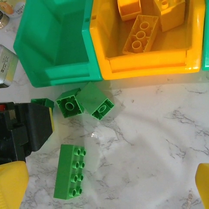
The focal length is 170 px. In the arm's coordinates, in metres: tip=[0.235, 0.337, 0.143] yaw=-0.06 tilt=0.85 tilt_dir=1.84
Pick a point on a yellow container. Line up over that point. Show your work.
Yellow container: pixel (146, 63)
Where the gripper would land: (149, 171)
Offset right in the image ≈ 0.013 m
Offset up in the image ≈ 0.121 m
Image right, in the arm's axes = (cos(yaw), sin(yaw)) = (cos(-0.06), sin(-0.06)) = (0.998, -0.060)
Image up, in the arm's axes = (-sin(yaw), cos(yaw)) = (0.060, 0.998)
Move = offset right × image right + offset up × image up = 0.013 × (0.998, -0.060) + 0.121 × (0.060, 0.998) = (0.020, 0.120) m
Goal = tip + move = (0.235, 0.337) + (0.020, 0.120) = (0.255, 0.457) m
Distance to move = √(0.020² + 0.120²) = 0.122 m
Lined up before moving (within 0.02 m)? 0.122 ≥ 0.02, so no
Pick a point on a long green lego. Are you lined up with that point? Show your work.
Long green lego: pixel (69, 172)
Where the gripper would land: (149, 171)
Offset right in the image ≈ -0.090 m
Offset up in the image ≈ -0.002 m
Image right, in the arm's axes = (cos(yaw), sin(yaw)) = (cos(-0.06), sin(-0.06)) = (0.998, -0.060)
Image up, in the arm's axes = (-sin(yaw), cos(yaw)) = (0.060, 0.998)
Move = offset right × image right + offset up × image up = -0.090 × (0.998, -0.060) + (-0.002) × (0.060, 0.998) = (-0.090, 0.003) m
Goal = tip + move = (0.235, 0.337) + (-0.090, 0.003) = (0.145, 0.340) m
Distance to move = √((-0.090)² + 0.003²) = 0.090 m
Lined up (within 0.02 m)? 0.090 ≥ 0.02, so no
